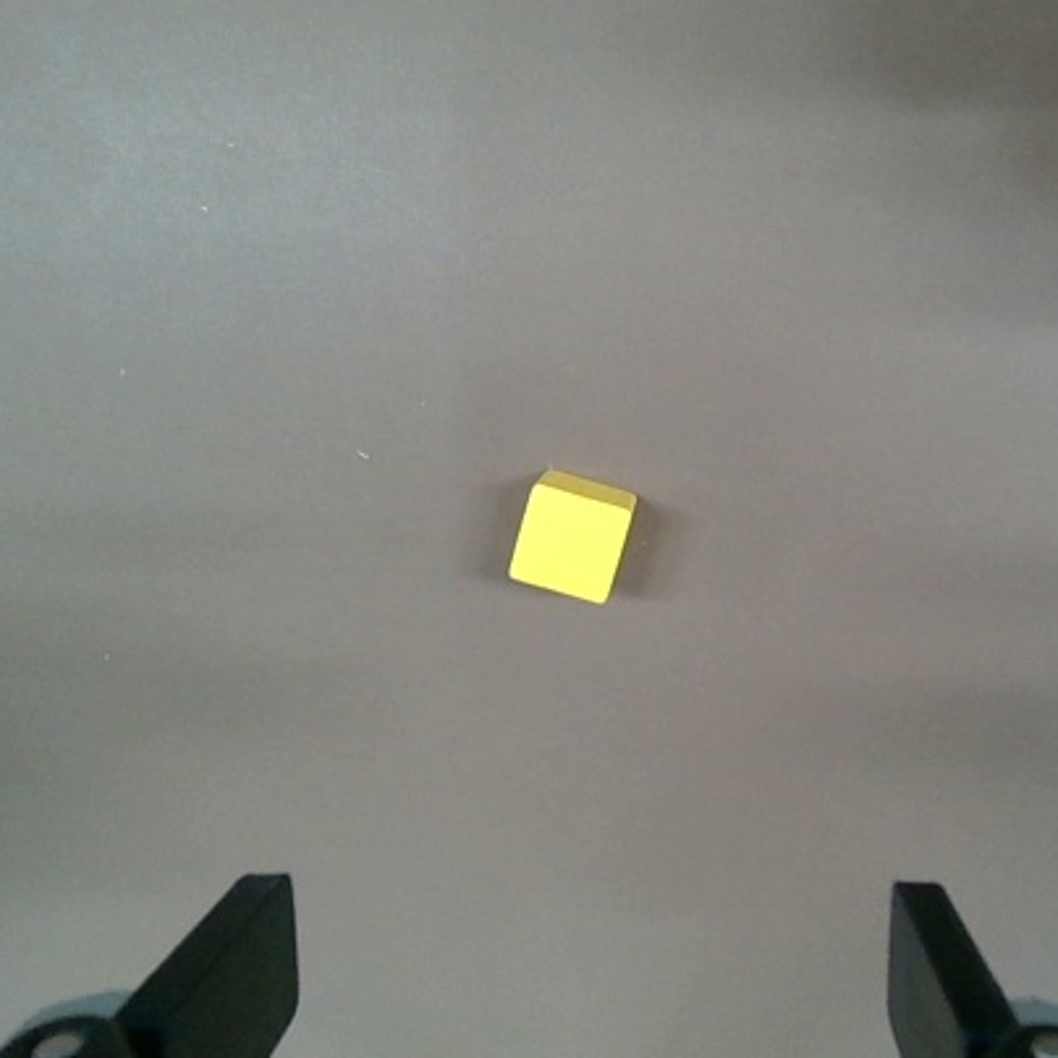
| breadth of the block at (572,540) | 5.3 centimeters |
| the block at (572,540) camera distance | 49.1 centimeters |
